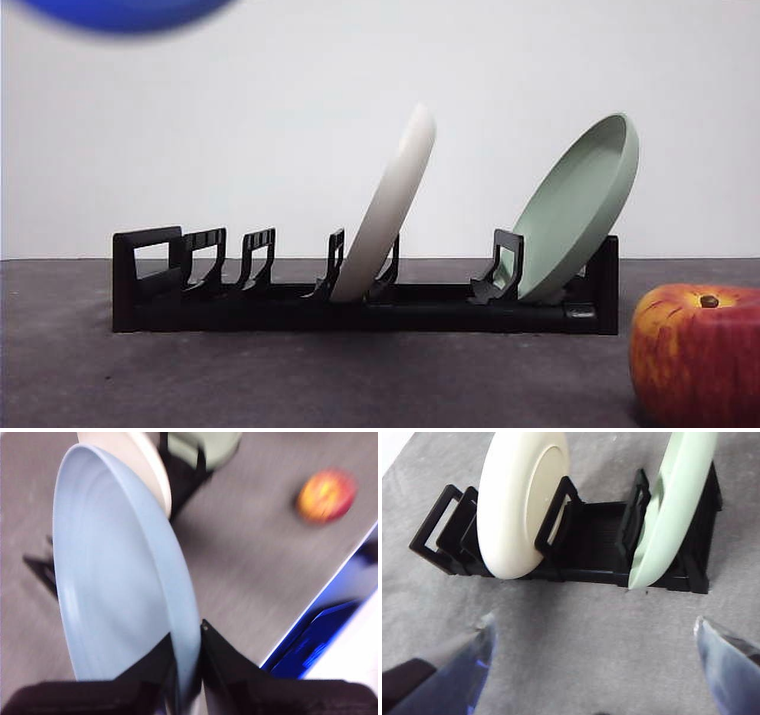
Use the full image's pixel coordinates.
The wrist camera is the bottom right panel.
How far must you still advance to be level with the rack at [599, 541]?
About 30.7 cm
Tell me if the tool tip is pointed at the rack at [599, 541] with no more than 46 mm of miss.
No
